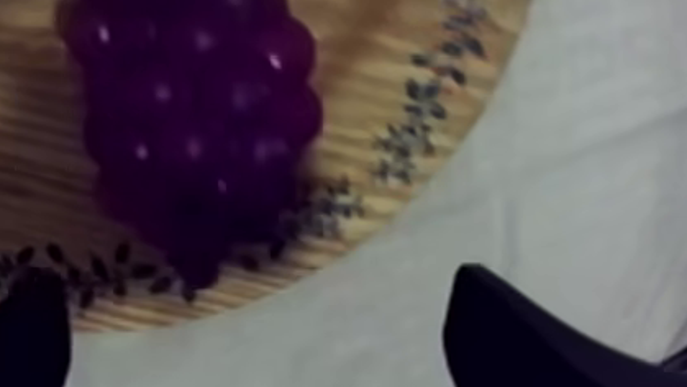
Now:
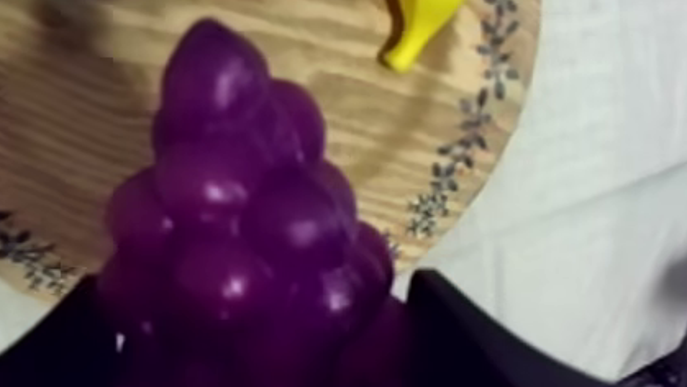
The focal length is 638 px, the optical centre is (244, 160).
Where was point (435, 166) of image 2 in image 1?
[410, 83]
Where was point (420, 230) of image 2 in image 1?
[393, 175]
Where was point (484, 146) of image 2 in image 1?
[480, 53]
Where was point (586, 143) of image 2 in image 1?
[622, 53]
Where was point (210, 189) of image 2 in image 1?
moved
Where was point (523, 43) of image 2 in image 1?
out of view
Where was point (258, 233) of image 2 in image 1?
moved
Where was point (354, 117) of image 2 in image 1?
hidden
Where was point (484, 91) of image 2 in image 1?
out of view
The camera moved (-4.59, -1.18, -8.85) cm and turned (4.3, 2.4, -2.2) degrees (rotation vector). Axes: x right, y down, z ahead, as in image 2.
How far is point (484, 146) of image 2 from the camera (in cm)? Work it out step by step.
In image 1: (480, 53)
Lens distortion: too large to triangulate
Estimated depth ≈ 30.7 cm
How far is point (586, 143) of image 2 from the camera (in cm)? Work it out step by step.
In image 1: (622, 53)
Lens distortion: too large to triangulate
Estimated depth ≈ 33.3 cm
